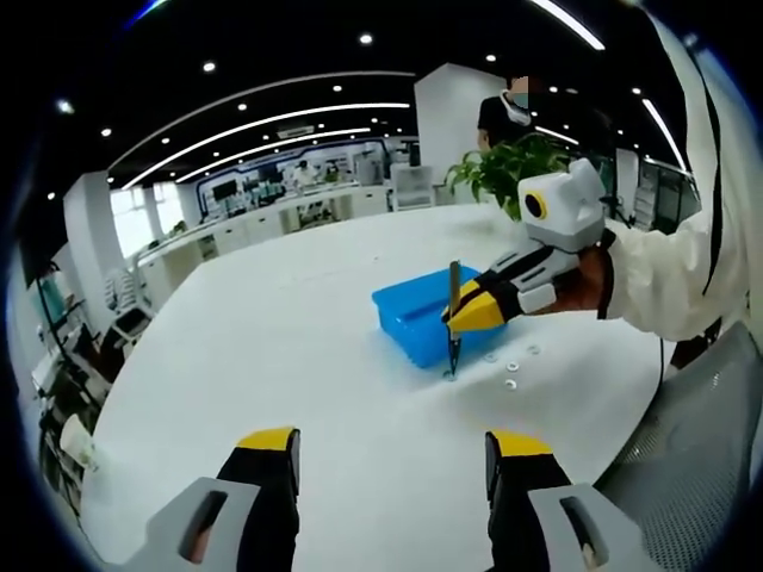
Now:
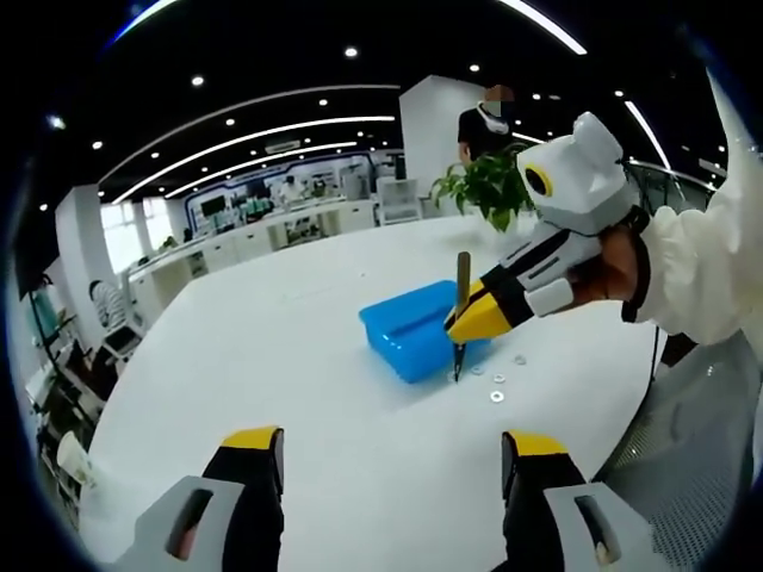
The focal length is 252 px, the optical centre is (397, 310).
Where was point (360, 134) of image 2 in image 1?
[374, 120]
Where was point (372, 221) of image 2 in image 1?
[385, 206]
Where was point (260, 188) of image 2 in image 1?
[272, 173]
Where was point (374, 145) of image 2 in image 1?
[389, 132]
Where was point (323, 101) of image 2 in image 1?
[337, 87]
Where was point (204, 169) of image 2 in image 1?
[216, 154]
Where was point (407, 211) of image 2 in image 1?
[420, 198]
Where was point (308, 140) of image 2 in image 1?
[321, 125]
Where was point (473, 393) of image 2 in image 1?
[486, 381]
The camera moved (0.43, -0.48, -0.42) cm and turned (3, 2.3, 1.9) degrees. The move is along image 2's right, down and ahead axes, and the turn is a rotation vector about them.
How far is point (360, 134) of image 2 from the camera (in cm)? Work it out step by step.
In image 1: (374, 120)
Lens distortion: too large to triangulate
Depth ≈ 464.9 cm
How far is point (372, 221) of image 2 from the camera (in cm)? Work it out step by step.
In image 1: (385, 206)
Lens distortion: small
With the camera's turn undone = (385, 206) rotated by (-3, -2.3, -1.9) degrees = (372, 221)
Disparity in x = 372 - 372 = 0 px, too small to triangulate
Depth ≈ 263.0 cm
